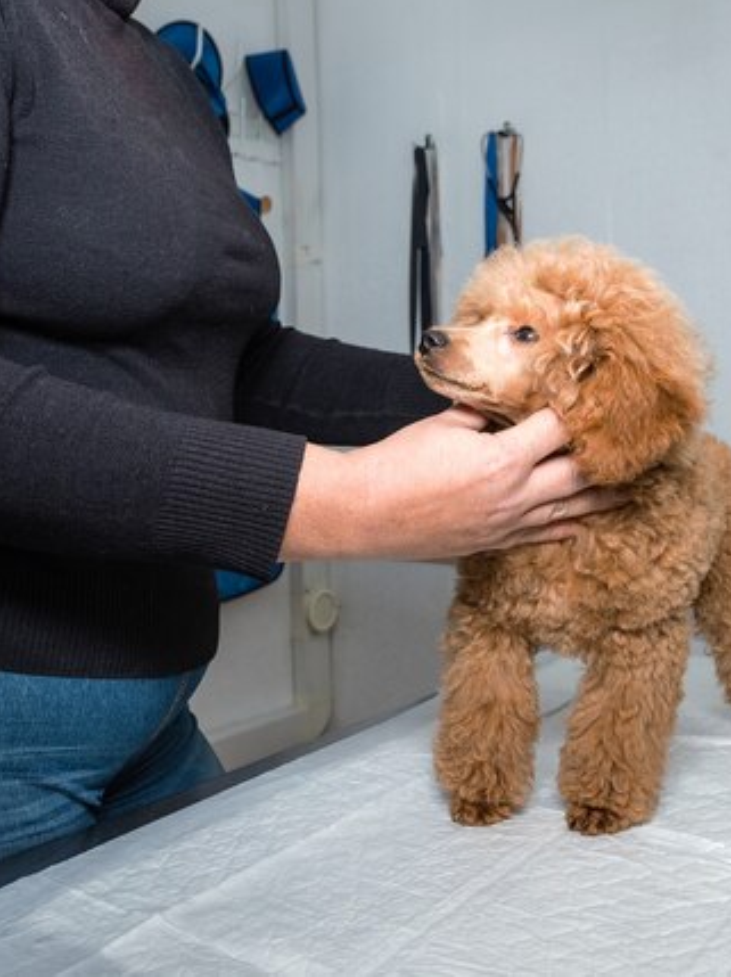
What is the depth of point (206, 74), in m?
2.082
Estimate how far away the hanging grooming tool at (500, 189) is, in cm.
207.6
